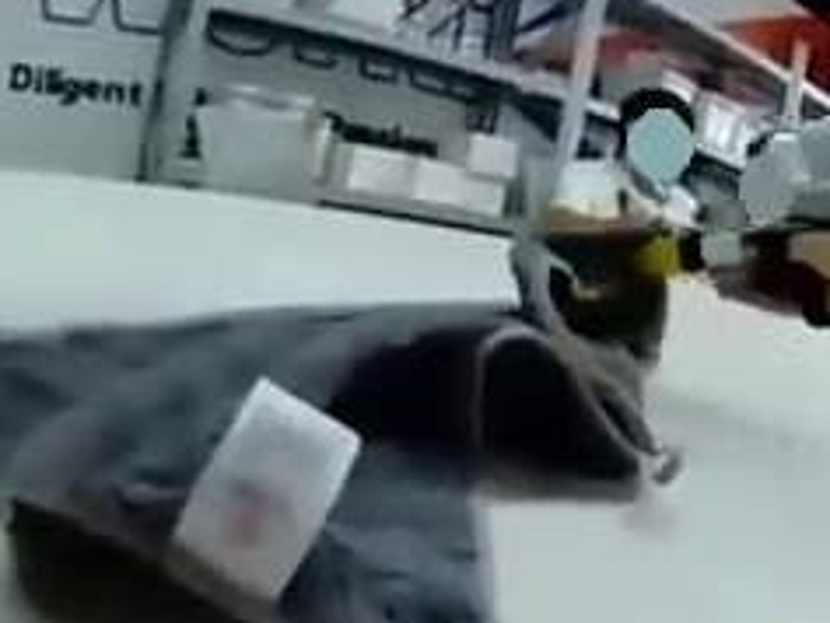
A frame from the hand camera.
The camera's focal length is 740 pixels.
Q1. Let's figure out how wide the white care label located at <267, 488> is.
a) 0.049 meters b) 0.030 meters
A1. b)

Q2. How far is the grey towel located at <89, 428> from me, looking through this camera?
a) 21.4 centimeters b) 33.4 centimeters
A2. a)

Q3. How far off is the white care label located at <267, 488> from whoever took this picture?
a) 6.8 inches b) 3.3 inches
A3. a)

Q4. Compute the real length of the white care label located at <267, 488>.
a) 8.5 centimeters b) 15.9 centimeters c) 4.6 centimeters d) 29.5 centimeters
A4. c)

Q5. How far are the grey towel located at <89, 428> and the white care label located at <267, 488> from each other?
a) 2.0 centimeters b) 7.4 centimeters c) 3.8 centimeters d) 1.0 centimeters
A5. b)

